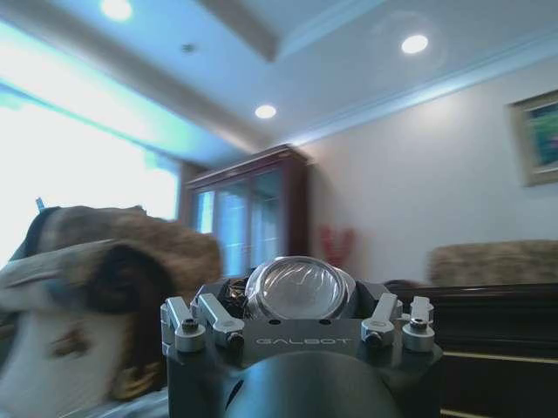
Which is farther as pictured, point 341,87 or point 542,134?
point 341,87

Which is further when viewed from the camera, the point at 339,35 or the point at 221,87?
the point at 221,87

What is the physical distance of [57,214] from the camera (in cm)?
151.1

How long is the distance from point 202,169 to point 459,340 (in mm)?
4165

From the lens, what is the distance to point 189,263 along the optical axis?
176.5 centimetres

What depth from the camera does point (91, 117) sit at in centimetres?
331.5

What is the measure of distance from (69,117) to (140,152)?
787 millimetres

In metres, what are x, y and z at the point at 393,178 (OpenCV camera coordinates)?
(1.048, -0.289, 3.007)

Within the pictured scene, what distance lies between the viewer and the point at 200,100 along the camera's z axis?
3.39m

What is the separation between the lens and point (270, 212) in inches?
131.18

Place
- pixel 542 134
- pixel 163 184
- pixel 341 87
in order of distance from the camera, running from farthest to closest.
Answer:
1. pixel 163 184
2. pixel 341 87
3. pixel 542 134

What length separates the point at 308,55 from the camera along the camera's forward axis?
9.151 ft

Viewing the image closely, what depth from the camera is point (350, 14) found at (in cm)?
243.2

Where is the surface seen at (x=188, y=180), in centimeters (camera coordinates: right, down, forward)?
(-108.7, -39.1, 430.4)

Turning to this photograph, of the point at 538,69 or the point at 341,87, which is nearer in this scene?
the point at 538,69

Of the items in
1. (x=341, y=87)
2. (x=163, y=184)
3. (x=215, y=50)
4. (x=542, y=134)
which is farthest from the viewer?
(x=163, y=184)

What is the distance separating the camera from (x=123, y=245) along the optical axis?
0.96 metres

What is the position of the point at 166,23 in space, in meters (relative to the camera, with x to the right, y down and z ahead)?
(-0.809, -1.399, 2.513)

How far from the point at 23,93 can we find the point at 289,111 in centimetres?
243.1

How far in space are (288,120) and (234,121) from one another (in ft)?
1.93

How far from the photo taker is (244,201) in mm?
3628

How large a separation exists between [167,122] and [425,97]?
96.86 inches

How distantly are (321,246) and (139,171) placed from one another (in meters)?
2.14
